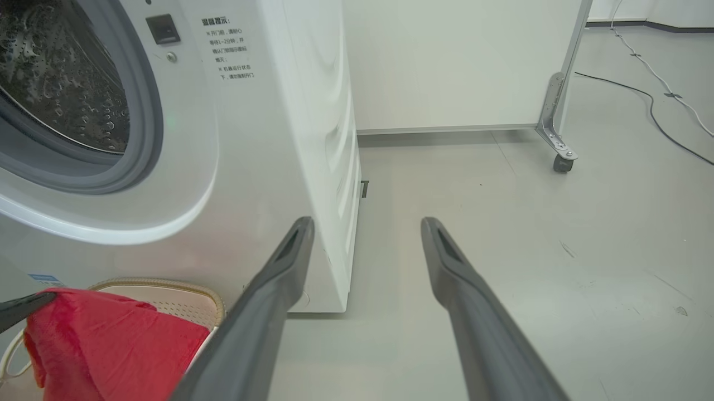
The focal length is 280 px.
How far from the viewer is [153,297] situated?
0.382m

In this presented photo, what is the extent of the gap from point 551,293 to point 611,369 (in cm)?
11.9

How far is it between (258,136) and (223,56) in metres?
0.057

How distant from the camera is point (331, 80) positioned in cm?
36.8

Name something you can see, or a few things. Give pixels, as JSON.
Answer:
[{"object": "clothes", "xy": [111, 340]}]

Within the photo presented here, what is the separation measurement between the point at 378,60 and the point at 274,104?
55.9 cm

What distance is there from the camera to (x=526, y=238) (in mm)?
515

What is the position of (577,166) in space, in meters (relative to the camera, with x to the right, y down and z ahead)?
(0.551, -0.141, 0.664)

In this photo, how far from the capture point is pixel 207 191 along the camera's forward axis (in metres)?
0.264

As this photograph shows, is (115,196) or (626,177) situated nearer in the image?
(115,196)

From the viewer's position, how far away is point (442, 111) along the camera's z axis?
72.4 centimetres

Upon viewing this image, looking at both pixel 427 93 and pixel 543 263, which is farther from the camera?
pixel 427 93

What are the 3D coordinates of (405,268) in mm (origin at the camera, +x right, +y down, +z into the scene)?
(90, 82, 490)

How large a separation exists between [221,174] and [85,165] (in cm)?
18.4

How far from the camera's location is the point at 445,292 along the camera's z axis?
82 mm

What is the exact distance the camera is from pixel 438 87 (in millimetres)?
686

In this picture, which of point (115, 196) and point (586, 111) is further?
point (586, 111)

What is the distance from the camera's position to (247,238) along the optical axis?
11.93 inches
